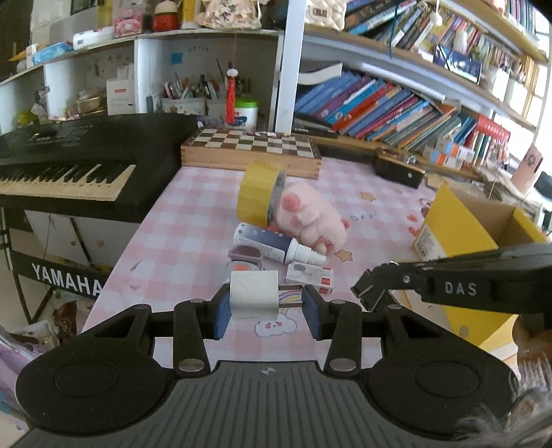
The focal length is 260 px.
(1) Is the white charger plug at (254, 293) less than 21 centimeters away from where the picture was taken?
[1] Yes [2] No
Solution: 1
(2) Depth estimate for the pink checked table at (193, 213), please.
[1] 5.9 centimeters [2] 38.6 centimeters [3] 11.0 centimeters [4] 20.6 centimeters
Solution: 2
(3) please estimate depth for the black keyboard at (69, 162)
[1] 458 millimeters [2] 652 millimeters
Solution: 1
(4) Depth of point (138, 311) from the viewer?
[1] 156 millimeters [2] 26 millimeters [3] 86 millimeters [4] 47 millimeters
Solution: 3
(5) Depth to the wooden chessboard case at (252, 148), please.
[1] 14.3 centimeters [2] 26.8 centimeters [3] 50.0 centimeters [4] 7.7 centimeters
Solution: 3
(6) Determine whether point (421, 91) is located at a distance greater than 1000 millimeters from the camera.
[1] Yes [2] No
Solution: 2
